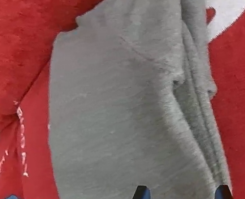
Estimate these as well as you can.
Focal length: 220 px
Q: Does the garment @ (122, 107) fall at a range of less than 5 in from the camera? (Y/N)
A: N
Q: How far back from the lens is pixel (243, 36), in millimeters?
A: 179 mm
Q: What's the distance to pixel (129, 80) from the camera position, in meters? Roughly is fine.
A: 0.20 m
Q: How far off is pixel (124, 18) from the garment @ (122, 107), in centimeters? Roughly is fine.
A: 9 cm
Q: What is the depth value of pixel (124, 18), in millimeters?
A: 222 mm
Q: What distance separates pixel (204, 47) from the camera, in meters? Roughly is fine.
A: 0.19 m
